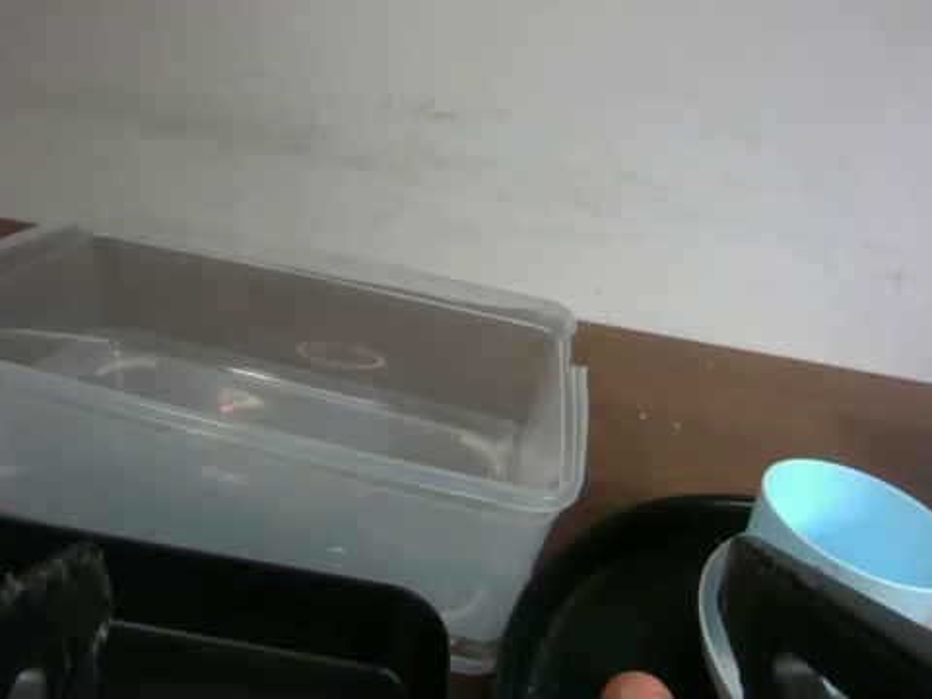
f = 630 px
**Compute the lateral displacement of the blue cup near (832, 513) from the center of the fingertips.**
19.7 cm right

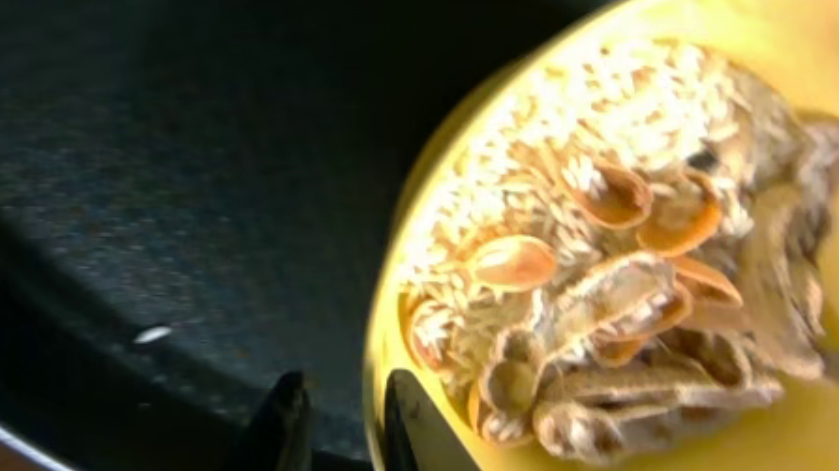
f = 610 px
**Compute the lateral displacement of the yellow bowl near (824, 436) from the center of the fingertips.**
9.6 cm right

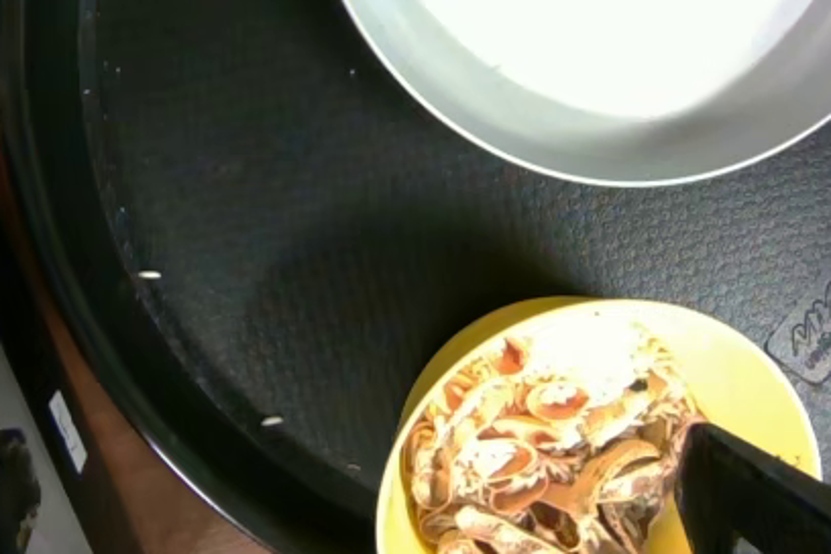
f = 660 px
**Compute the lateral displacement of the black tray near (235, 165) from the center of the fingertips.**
3.8 cm left

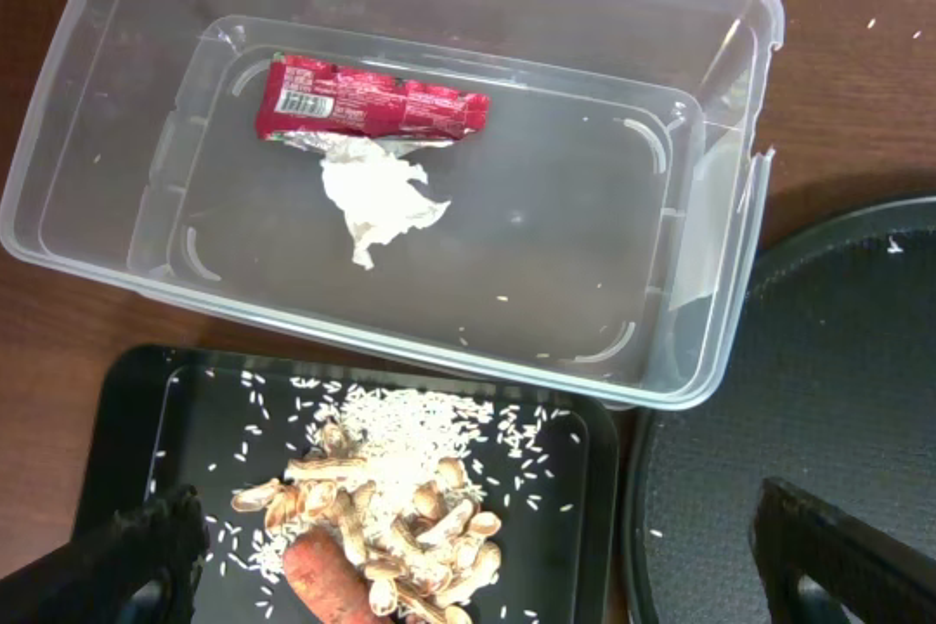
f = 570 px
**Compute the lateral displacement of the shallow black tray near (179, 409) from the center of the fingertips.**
18.0 cm left

